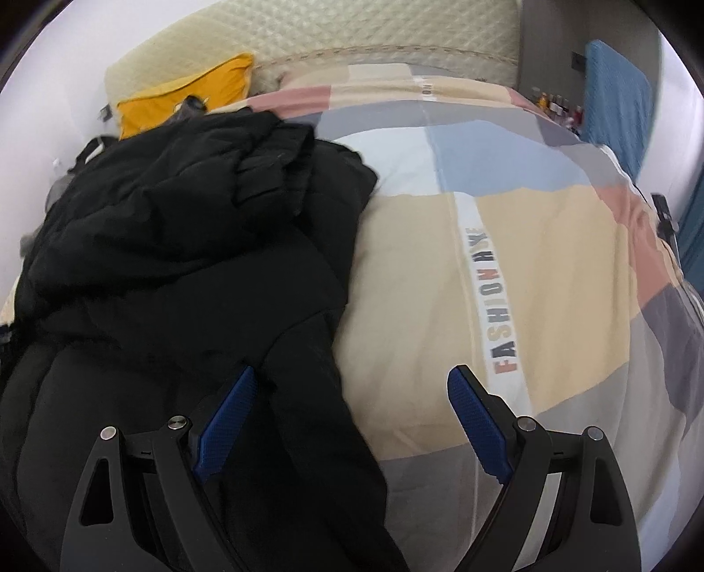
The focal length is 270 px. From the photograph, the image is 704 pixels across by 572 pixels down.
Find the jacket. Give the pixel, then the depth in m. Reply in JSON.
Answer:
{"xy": [175, 246], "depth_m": 0.117}

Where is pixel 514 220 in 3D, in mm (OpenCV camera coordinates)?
(167, -75, 229)

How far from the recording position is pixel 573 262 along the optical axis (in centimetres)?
18.3

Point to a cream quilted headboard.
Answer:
(374, 39)

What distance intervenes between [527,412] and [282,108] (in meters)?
0.616

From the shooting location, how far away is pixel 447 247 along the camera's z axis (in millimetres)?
217

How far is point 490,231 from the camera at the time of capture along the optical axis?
22.4 centimetres

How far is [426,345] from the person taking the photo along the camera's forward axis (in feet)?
0.536

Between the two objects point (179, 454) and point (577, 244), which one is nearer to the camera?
point (179, 454)

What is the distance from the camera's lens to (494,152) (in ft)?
0.972

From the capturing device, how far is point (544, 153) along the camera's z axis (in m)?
0.302

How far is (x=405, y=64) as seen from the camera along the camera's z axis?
1.826ft

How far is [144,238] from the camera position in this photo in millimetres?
107

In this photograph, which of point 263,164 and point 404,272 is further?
point 404,272

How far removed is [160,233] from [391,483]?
0.573ft

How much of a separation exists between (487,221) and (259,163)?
21.2cm

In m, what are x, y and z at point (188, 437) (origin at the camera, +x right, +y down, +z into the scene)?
(-0.050, 0.044, 0.064)

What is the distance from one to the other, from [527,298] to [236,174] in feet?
0.691

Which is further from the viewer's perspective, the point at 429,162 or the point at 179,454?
the point at 429,162
